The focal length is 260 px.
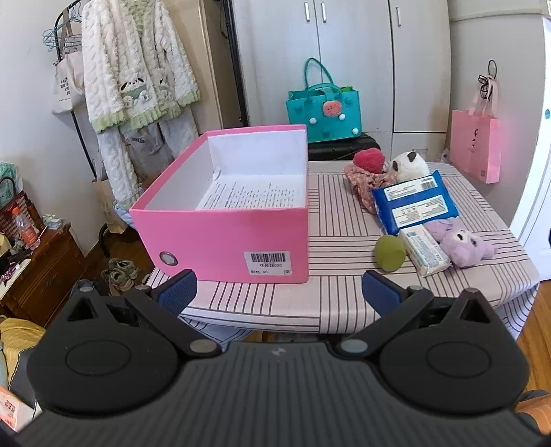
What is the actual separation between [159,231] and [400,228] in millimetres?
321

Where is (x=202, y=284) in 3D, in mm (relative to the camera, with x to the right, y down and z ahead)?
(-97, 93, 313)

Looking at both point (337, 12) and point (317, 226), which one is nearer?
point (317, 226)

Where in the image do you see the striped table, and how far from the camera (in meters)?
(331,296), 0.282 meters

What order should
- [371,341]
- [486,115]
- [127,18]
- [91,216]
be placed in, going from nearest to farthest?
[371,341] < [127,18] < [486,115] < [91,216]

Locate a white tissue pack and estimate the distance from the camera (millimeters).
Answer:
(425, 253), 286 millimeters

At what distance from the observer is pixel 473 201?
15.76 inches

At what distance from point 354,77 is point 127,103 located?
96.7 cm

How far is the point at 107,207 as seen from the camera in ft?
4.004

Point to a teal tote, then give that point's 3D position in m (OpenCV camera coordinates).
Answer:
(324, 113), at (0.183, -0.386, 0.943)

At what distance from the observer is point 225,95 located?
4.132 ft

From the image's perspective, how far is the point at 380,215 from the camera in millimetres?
364

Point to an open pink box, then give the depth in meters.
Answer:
(238, 237), 0.263 meters

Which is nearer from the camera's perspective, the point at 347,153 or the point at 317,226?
the point at 317,226

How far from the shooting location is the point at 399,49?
923 mm

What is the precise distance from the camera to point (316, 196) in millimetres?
464

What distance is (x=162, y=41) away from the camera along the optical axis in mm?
863

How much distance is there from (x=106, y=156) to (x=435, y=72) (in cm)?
153.0

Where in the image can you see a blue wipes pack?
(415, 203)

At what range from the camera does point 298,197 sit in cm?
45.4

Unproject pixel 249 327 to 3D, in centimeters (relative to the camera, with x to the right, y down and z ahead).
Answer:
(-3.2, 13.1, 27.1)

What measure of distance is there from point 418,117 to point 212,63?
1076 millimetres

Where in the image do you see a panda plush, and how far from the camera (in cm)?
(410, 165), 41.3 cm
